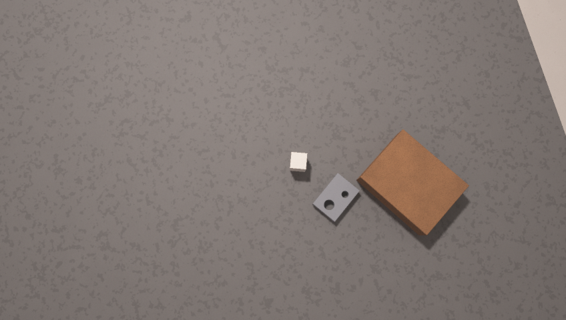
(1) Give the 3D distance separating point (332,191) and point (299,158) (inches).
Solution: 3.3
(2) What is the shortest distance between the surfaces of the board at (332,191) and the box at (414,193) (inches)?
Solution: 0.5
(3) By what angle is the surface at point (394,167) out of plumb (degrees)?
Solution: 90
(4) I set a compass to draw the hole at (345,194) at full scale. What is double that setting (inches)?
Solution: 0.5
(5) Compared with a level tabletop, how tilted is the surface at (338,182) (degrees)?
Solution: 0
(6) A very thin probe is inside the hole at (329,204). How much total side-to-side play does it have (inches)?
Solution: 0.7
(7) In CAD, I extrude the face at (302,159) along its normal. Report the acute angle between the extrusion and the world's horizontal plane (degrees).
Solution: 90
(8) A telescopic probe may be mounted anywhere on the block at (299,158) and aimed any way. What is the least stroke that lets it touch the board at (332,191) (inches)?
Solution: 1.8
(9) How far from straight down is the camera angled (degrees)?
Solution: 8
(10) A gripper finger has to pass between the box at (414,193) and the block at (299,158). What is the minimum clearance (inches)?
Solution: 3.7
